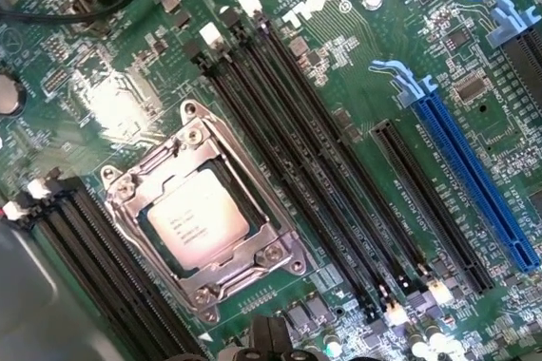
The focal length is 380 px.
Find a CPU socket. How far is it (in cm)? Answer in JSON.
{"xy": [195, 205], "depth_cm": 18.7}
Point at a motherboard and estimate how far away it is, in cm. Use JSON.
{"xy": [316, 161], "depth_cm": 17.6}
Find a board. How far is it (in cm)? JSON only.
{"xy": [79, 124], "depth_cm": 19.7}
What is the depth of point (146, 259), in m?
0.20
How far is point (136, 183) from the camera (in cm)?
19.3
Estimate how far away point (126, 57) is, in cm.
18.5
